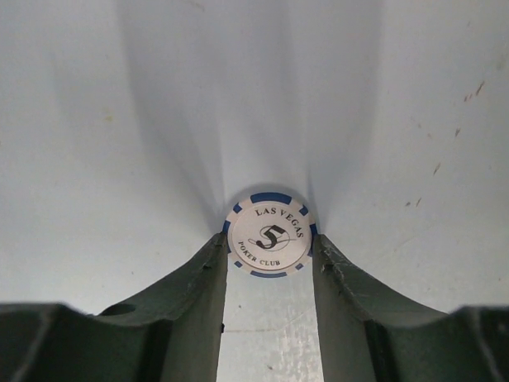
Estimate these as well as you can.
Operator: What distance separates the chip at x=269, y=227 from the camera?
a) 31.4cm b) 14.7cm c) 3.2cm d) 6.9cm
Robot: b
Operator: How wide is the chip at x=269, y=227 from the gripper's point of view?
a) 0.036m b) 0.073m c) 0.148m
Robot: a
